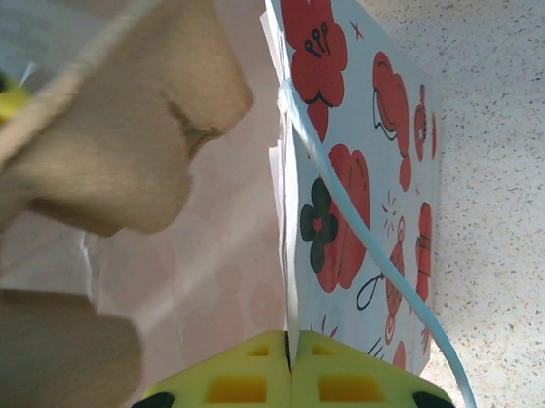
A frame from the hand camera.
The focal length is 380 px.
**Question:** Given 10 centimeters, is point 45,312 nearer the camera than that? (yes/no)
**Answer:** Yes.

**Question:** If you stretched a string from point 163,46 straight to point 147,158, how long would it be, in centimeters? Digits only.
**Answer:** 2.7

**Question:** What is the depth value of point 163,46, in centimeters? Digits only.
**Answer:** 9.1

